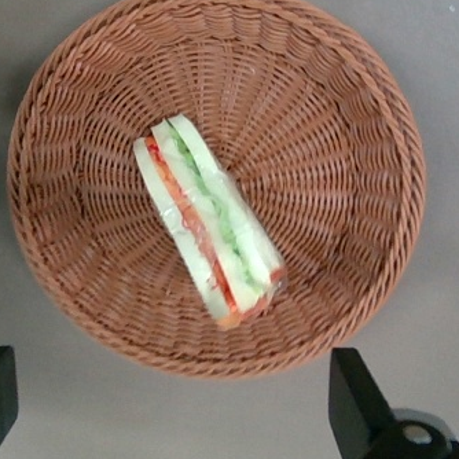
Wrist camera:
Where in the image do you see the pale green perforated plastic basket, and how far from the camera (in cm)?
I'd need a view that shows the pale green perforated plastic basket, and this one doesn't.
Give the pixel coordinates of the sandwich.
(206, 219)
